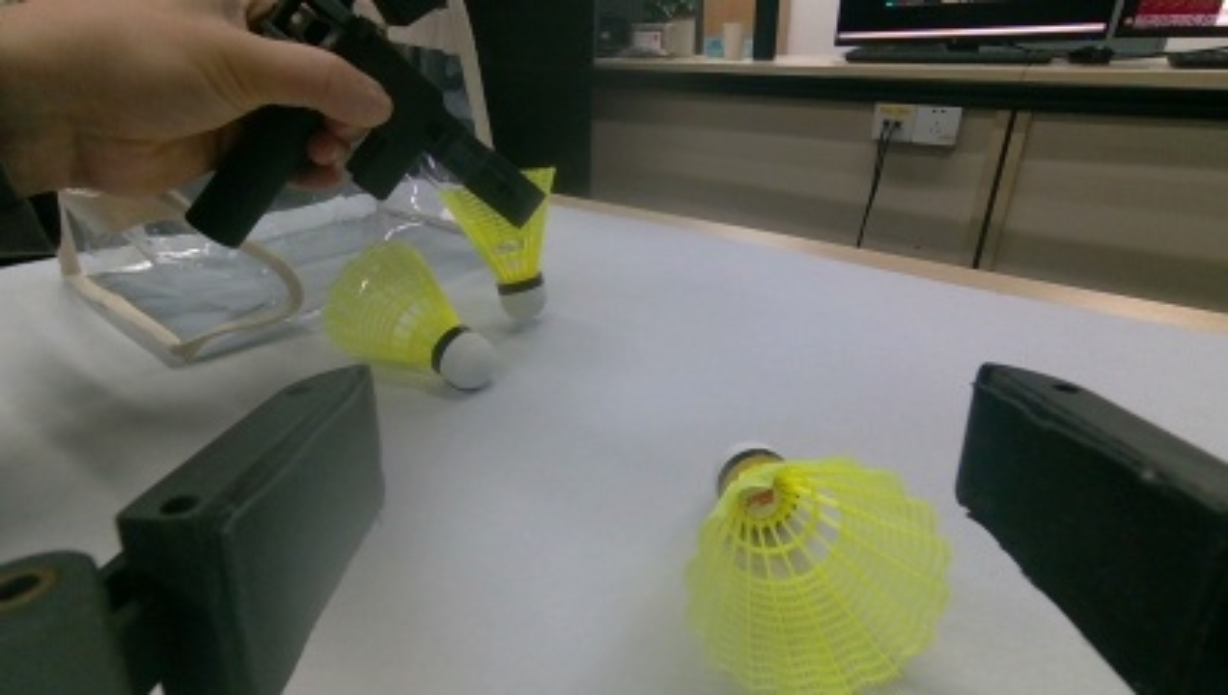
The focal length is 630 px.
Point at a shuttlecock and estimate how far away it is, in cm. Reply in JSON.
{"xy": [815, 571], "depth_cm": 18.9}
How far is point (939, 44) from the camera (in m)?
1.45
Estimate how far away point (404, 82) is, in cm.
24.8
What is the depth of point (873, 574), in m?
0.18
